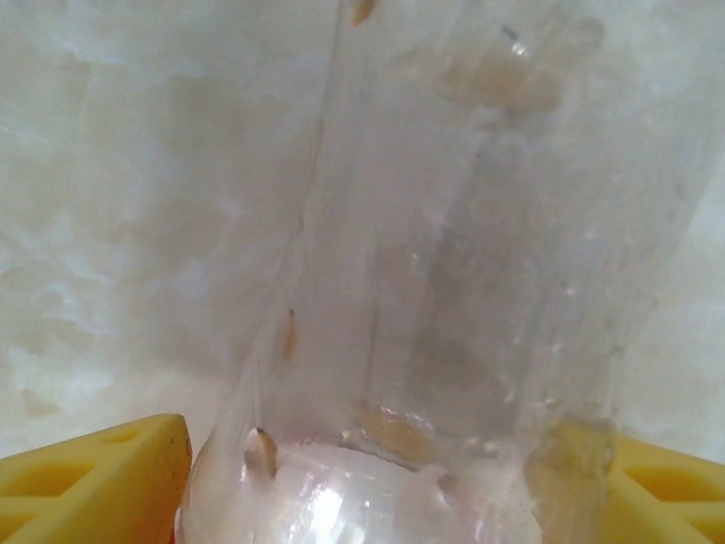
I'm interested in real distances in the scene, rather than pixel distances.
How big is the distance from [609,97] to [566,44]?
1.5 cm

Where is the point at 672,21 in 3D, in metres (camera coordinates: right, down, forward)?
(0.065, -0.053, 0.094)

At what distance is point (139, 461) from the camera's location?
0.238 ft

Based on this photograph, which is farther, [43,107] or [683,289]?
[43,107]

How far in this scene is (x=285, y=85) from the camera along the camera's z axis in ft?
0.355

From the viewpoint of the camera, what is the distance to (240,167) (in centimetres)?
11.0

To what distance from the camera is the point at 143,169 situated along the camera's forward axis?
115 mm

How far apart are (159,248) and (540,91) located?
0.098 m

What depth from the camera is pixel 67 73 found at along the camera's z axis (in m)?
0.118

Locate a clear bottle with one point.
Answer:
(453, 284)

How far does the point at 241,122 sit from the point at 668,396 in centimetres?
11.6

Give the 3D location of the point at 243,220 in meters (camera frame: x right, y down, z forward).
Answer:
(-0.029, -0.013, 0.110)

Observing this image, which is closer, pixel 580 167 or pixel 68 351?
pixel 580 167

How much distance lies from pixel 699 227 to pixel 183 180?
0.119 metres

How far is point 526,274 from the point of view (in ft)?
0.318

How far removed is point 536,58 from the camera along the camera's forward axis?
0.099 metres

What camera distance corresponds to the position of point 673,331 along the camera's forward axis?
0.095 m
